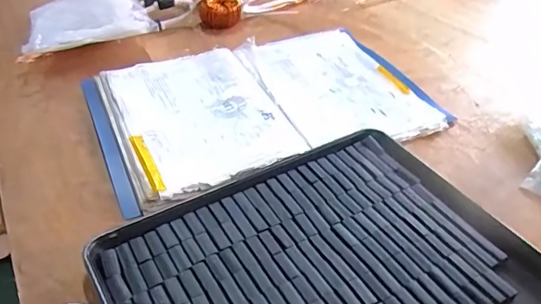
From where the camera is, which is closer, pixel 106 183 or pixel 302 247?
pixel 302 247

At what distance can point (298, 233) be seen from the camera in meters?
0.490

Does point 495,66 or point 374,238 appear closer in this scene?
point 374,238

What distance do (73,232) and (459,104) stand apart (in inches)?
22.73

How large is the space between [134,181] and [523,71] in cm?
68.7

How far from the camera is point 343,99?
0.720 metres

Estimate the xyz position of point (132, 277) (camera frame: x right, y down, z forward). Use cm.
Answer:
(-13.4, 12.2, 44.6)

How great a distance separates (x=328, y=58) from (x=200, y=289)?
19.92 inches

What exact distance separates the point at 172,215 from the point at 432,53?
0.586 metres

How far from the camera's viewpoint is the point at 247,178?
21.64 inches

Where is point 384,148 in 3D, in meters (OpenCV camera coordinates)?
(0.148, -0.005, 0.607)

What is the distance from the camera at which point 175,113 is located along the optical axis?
0.655 m

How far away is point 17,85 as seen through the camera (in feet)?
2.357

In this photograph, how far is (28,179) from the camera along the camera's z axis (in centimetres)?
56.7

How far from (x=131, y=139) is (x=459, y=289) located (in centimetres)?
41.8

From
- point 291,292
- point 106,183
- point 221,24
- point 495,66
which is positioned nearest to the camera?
point 291,292

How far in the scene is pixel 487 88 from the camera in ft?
2.499

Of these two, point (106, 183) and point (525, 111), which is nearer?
point (106, 183)

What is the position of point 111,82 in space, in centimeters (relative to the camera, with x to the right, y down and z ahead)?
(-23.7, -10.4, 69.0)

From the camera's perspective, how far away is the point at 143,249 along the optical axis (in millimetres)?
467

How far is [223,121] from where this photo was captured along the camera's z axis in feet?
2.095

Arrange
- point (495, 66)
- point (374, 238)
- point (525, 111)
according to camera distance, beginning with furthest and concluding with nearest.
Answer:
point (495, 66) > point (525, 111) > point (374, 238)

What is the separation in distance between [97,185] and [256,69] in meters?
0.340
